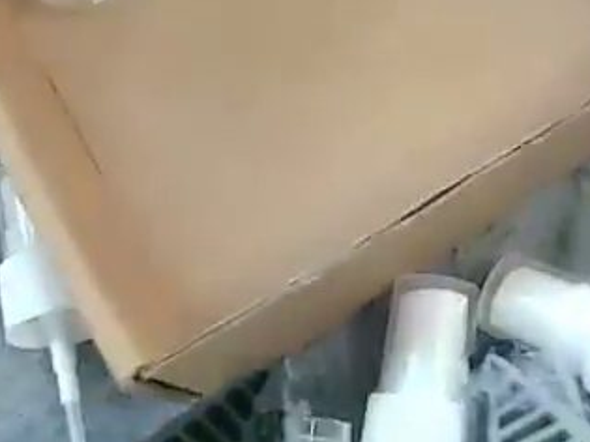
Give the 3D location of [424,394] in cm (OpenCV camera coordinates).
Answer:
(2.4, 3.3, 15.8)

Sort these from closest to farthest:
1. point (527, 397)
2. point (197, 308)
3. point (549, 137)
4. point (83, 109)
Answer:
point (527, 397), point (549, 137), point (197, 308), point (83, 109)

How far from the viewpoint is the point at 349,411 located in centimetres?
17.8

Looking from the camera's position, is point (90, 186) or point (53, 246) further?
point (90, 186)

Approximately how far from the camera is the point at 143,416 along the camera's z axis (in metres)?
0.189

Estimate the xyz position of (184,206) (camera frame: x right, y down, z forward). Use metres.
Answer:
(-0.026, -0.003, 0.200)

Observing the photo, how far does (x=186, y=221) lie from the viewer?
0.653 feet

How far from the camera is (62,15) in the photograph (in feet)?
0.730

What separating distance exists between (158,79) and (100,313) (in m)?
0.079

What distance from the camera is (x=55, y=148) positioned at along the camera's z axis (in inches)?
7.22

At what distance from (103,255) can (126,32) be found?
75 mm

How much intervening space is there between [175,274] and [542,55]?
0.314 ft

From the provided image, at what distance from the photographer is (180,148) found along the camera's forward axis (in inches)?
8.06

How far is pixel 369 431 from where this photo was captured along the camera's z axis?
160 mm

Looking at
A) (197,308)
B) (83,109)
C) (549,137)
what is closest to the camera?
(549,137)

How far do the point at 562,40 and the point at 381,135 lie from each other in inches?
1.76

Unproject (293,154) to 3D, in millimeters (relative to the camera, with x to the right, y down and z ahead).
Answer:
(0, -15, 197)

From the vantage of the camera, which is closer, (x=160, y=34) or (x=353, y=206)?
(x=353, y=206)

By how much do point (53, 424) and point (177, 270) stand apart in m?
0.045

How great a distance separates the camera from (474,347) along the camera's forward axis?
0.168 metres

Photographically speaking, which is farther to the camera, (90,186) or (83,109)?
(83,109)

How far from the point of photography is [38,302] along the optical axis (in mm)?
181

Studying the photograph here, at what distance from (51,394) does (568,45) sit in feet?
0.462
